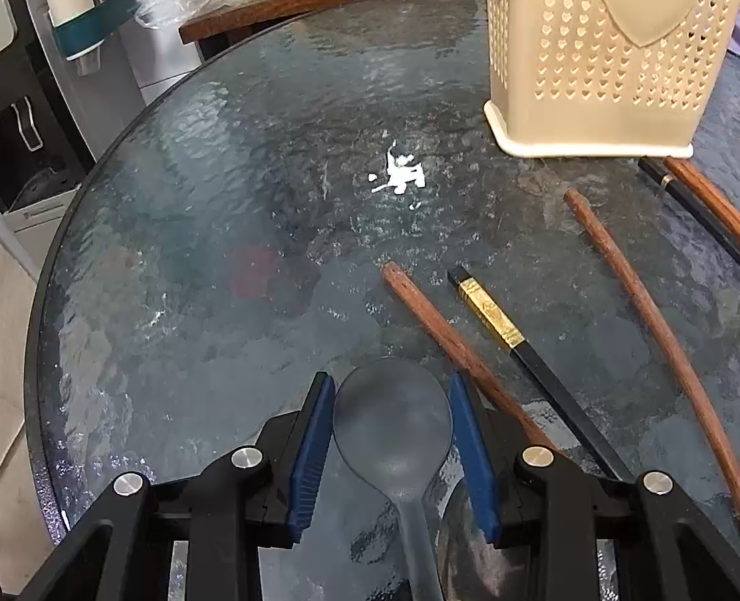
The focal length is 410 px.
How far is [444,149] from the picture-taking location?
0.698ft

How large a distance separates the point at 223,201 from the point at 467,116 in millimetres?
156

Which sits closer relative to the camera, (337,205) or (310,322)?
(310,322)

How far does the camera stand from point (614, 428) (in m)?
0.116

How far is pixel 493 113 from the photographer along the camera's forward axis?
0.220 meters

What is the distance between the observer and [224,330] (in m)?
0.163

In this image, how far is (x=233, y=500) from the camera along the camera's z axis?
2.65 inches

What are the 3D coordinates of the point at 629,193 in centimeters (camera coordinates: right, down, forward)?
(13.4, -5.4, 17.5)

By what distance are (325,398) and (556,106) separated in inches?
6.87

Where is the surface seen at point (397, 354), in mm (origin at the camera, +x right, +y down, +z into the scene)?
(10, 20, 146)

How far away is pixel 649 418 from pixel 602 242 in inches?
3.06

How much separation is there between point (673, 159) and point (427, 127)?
0.154m

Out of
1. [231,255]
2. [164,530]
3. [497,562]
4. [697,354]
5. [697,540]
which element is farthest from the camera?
[231,255]

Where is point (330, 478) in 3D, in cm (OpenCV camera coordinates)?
(-1.3, 5.8, 12.4)

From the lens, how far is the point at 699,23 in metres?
0.114

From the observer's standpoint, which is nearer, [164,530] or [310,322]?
[164,530]

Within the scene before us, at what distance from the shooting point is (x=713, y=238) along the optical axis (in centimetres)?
15.0

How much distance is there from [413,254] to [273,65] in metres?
0.280

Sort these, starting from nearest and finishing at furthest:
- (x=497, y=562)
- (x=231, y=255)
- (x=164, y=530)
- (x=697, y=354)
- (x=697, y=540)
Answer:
1. (x=697, y=540)
2. (x=164, y=530)
3. (x=497, y=562)
4. (x=697, y=354)
5. (x=231, y=255)

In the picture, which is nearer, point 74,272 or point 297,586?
point 297,586

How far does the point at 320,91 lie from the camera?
27.8cm

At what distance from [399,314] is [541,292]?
57 mm

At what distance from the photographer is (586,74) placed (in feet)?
0.509
